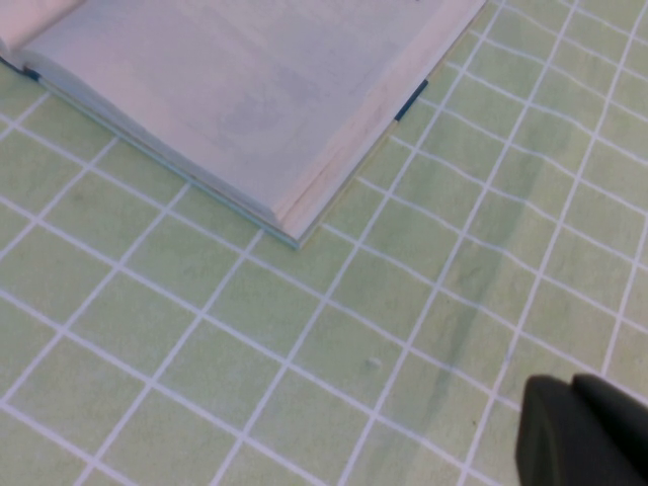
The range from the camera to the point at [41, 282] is 28.6 cm.
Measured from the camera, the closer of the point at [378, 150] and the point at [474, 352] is the point at [474, 352].
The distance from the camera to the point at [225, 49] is 35.4 cm.
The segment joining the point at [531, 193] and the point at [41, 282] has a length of 26.6 cm.
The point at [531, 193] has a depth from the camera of 35.9 cm.
